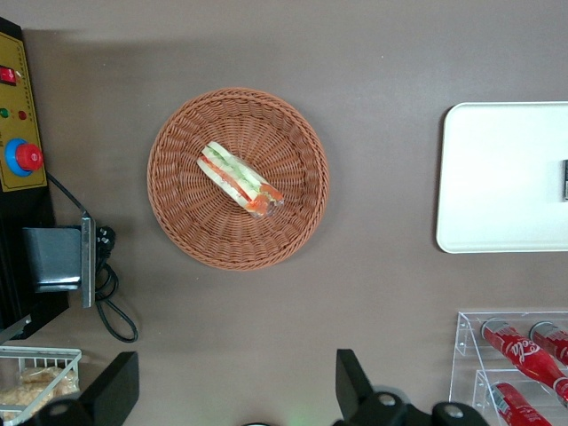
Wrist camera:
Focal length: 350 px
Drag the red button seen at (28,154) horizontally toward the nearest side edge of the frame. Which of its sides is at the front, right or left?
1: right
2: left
2

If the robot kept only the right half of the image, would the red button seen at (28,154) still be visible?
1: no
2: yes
1

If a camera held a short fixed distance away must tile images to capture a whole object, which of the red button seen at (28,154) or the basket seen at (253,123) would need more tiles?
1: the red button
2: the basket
2

